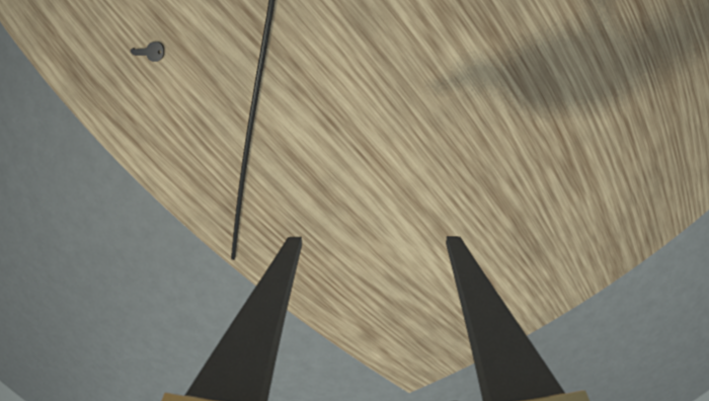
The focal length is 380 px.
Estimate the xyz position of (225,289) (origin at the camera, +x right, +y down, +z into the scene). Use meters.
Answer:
(-0.513, 0.347, 1.416)

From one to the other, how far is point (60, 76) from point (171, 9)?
6.18 inches

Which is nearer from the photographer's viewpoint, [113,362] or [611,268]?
[611,268]

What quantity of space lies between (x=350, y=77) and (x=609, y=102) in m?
0.252

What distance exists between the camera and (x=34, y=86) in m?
0.994

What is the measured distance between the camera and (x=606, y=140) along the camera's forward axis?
1.067ft

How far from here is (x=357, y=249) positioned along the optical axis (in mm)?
399

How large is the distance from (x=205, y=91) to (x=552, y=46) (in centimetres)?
31.3

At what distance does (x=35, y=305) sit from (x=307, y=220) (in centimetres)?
225.1

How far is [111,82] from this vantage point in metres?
0.309

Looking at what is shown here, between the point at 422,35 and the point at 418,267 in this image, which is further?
the point at 418,267

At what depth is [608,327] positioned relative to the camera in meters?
1.542

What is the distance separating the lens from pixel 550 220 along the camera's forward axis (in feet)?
1.232

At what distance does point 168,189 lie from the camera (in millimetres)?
368

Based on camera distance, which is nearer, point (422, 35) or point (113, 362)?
point (422, 35)

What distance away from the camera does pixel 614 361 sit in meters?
1.710

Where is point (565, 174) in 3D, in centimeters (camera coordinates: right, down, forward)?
(21.6, -2.7, 34.7)

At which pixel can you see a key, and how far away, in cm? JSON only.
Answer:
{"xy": [151, 52], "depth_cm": 29.3}
